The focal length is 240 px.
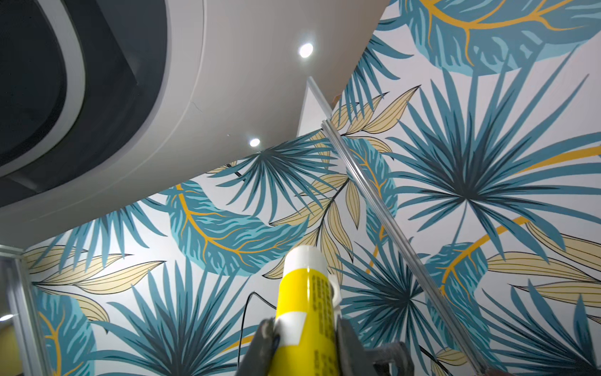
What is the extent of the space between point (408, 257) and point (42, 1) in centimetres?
180.7

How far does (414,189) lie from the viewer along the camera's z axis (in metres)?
0.738

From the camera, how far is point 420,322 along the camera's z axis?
789mm

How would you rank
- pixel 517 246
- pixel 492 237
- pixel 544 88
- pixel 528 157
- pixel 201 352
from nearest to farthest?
pixel 544 88, pixel 528 157, pixel 517 246, pixel 492 237, pixel 201 352

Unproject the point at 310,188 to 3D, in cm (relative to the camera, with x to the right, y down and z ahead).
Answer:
(3.5, 0.2, 86.6)

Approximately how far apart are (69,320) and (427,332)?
1.023 meters

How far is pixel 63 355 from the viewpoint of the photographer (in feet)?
1.905

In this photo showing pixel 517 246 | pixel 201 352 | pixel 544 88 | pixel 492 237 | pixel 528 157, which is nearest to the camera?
pixel 544 88

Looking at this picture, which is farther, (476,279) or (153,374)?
(476,279)

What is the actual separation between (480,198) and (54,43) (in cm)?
190.6

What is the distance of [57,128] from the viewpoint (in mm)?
1516

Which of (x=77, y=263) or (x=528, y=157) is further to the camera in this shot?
(x=77, y=263)

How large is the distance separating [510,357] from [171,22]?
2032 millimetres

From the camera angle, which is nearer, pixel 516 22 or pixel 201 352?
pixel 516 22

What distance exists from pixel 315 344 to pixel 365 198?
85.8 cm

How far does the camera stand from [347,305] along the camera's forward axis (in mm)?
757

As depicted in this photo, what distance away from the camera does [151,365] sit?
1.992 ft

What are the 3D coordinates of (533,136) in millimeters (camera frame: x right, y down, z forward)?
(440, -90, 452)

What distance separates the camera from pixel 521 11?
40.9 cm

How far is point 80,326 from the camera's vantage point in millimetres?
605

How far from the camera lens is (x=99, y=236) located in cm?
67.9

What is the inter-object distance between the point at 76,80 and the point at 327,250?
1.634 meters

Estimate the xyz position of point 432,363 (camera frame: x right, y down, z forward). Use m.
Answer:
(0.419, 0.518, 0.751)
